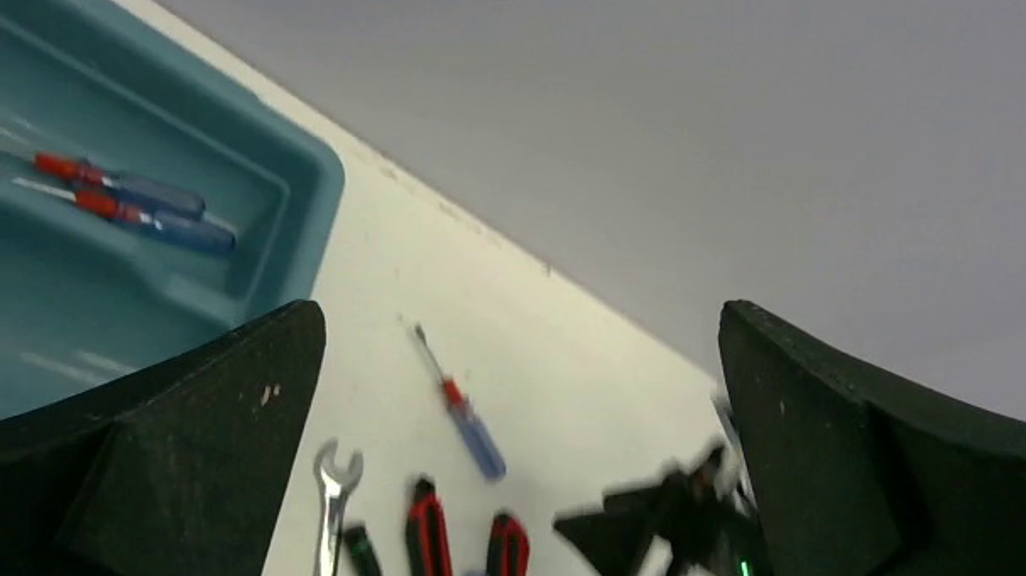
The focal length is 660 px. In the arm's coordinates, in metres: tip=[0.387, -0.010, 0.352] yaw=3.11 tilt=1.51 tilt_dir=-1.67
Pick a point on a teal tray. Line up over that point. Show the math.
Teal tray: at (103, 299)
Going straight down, the gripper lands at: (48, 528)
Gap right in the picture ≈ -0.025 m (as if seen from straight overhead; perspective puts the point's pixel right of the landing spot)
Gap up in the picture ≈ 0.119 m
Picture right, in the arm's axes = (cos(yaw), sin(yaw)) = (cos(3.11), sin(3.11)) = (-1.000, 0.032)
Picture up, in the arm's axes = (-sin(yaw), cos(yaw)) = (-0.032, -1.000)
Move = gap right × picture right + gap up × picture up = -0.025 × (-1.000, 0.032) + 0.119 × (-0.032, -1.000) = (0.021, -0.120) m
Target = tip + move = (0.387, -0.010) + (0.021, -0.120) = (0.408, -0.130) m
Length of the move = √(0.021² + (-0.120)²) = 0.122 m
Lined up to begin with (within 0.02 m)? 0.122 ≥ 0.02, so no
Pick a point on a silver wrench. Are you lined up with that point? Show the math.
Silver wrench: at (335, 483)
Going straight down, the gripper lands at: (48, 528)
Gap right in the picture ≈ 0.167 m
Gap up in the picture ≈ 0.054 m
Picture right, in the arm's axes = (cos(yaw), sin(yaw)) = (cos(3.11), sin(3.11)) = (-1.000, 0.032)
Picture up, in the arm's axes = (-sin(yaw), cos(yaw)) = (-0.032, -1.000)
Move = gap right × picture right + gap up × picture up = 0.167 × (-1.000, 0.032) + 0.054 × (-0.032, -1.000) = (-0.169, -0.049) m
Target = tip + move = (0.387, -0.010) + (-0.169, -0.049) = (0.218, -0.059) m
Length of the move = √((-0.169)² + (-0.049)²) = 0.176 m
Lined up (within 0.02 m)? 0.176 ≥ 0.02, so no
